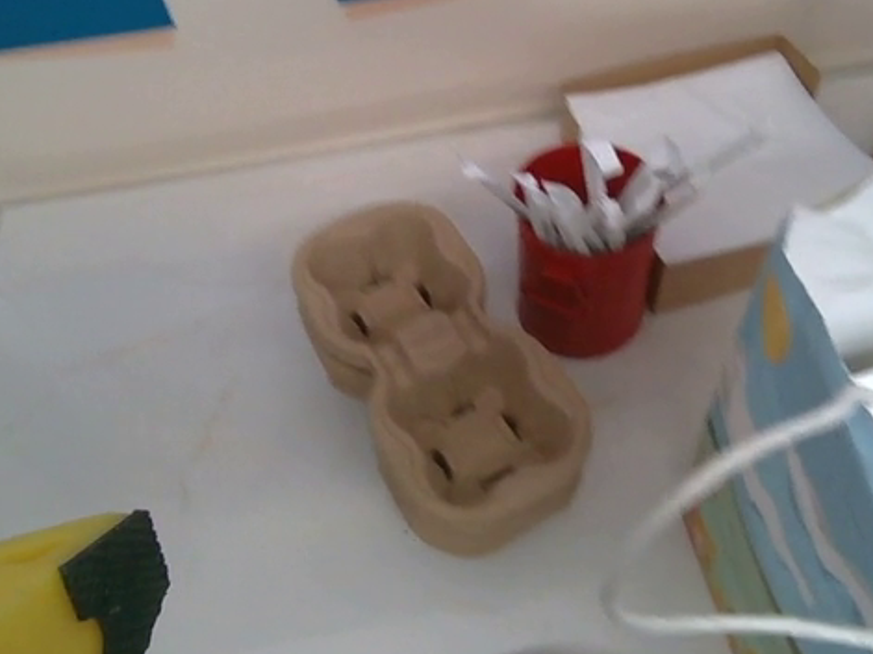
Query: What distance lies between the brown pulp cup carrier and the tips of the gripper (cm)?
Result: 31.6
